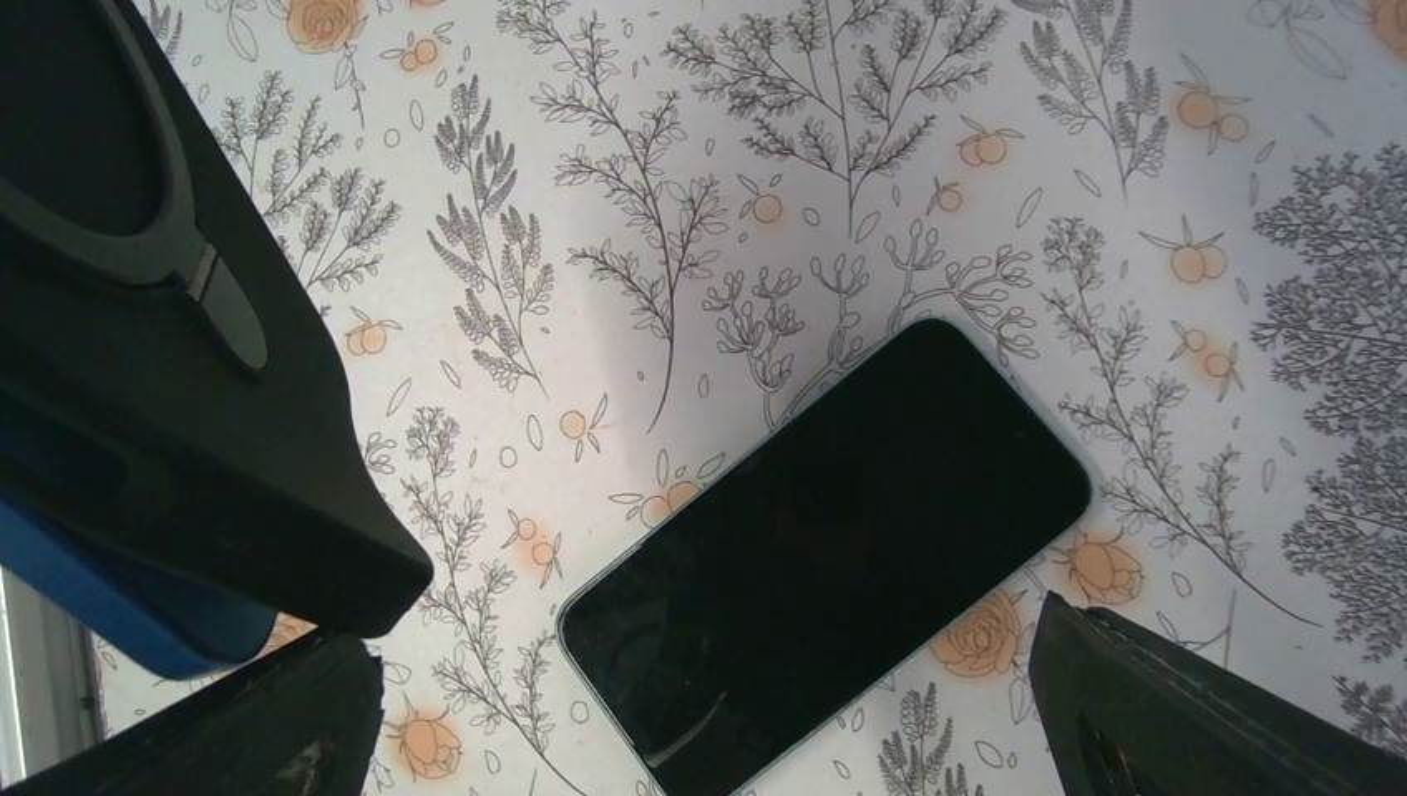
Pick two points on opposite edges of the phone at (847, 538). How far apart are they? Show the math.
Actual size ≈ 14.6 cm
Opposite edges: (616, 724), (1021, 399)
Apparent size = sqrt((1021 - 616)^2 + (724 - 399)^2) = 519 px
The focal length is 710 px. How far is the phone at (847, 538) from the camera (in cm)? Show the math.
Distance = focal length * actual size / apparent size = 710 * 14.6 / 519 = 20.0 cm
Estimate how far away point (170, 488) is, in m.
0.074
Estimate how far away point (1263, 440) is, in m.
0.197
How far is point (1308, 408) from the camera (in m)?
0.197
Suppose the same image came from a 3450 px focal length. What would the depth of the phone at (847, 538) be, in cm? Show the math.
Distance = focal length * actual size / apparent size = 3450 * 14.6 / 519 = 97.1 cm
